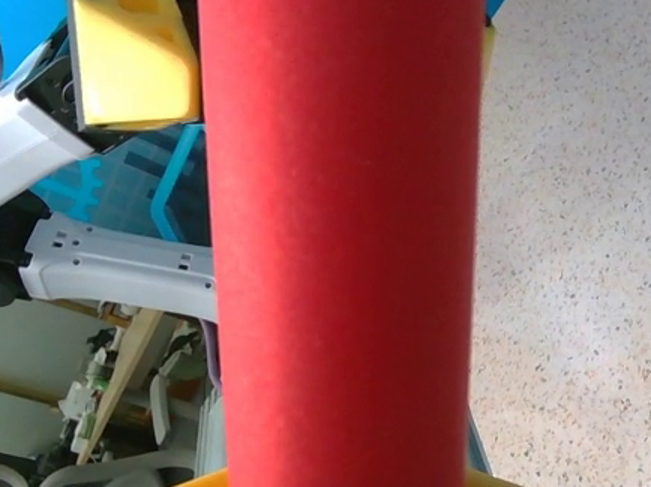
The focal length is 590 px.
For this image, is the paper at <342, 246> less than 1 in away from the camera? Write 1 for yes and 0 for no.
0
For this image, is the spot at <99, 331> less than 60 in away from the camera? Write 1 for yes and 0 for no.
0
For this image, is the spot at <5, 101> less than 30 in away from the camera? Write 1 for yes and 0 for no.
1
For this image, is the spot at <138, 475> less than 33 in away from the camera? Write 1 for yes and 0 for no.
0
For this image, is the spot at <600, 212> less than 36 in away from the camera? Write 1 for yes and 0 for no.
1
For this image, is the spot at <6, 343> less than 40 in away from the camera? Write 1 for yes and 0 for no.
0
